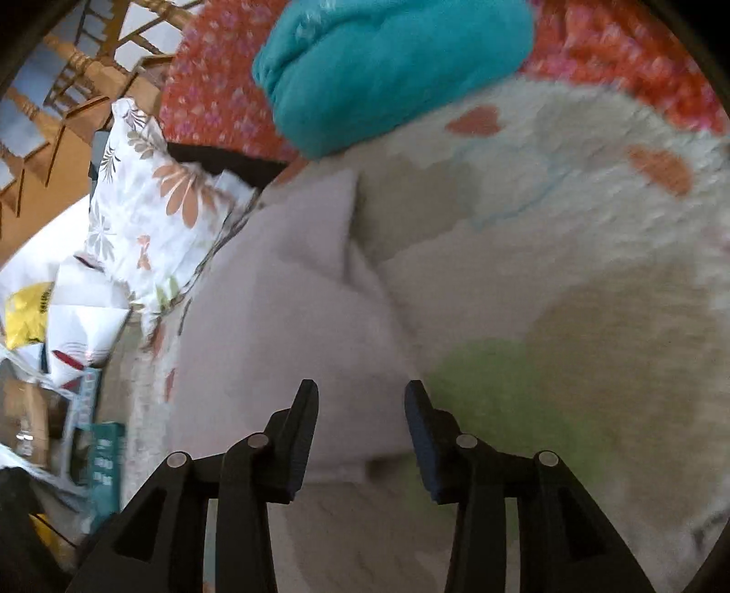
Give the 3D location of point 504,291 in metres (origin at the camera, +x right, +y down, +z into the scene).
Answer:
(0.071, -0.011, 0.126)

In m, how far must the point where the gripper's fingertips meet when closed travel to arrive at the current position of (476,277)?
0.083

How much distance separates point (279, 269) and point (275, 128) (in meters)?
0.389

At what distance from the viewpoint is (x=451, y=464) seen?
70mm

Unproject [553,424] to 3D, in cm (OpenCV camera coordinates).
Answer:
(7.5, 4.3, 8.5)

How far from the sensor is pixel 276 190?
37.5cm

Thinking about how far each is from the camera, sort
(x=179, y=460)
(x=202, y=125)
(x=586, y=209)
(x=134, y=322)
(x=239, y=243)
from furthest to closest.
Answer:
(x=134, y=322) → (x=202, y=125) → (x=239, y=243) → (x=586, y=209) → (x=179, y=460)

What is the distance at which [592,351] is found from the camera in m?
0.086

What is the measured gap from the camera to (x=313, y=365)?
0.457 ft

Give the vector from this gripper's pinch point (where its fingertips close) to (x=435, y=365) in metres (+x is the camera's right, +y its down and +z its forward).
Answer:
(0.035, -0.012, 0.002)

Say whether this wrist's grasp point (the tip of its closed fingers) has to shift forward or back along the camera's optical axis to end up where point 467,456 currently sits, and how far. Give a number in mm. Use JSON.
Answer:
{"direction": "back", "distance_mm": 61}

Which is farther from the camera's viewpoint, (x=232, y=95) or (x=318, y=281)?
(x=232, y=95)

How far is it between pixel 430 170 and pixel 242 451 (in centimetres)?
22.2

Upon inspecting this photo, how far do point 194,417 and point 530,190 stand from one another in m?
0.278

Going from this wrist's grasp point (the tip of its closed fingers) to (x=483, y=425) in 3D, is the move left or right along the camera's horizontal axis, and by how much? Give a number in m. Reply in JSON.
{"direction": "right", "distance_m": 0.050}

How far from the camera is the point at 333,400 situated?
0.124 metres

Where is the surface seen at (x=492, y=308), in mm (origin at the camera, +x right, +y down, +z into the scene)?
(64, -3, 127)

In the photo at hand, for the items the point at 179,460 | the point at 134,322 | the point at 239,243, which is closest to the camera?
the point at 179,460

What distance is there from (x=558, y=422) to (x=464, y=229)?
0.121m

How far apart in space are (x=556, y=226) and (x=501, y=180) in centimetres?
5.6

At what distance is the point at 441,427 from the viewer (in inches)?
3.29

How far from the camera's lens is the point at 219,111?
353 mm

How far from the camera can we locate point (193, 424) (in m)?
0.170

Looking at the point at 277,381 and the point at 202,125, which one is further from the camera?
the point at 202,125

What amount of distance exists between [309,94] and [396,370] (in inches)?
11.14

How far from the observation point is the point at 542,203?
0.130m
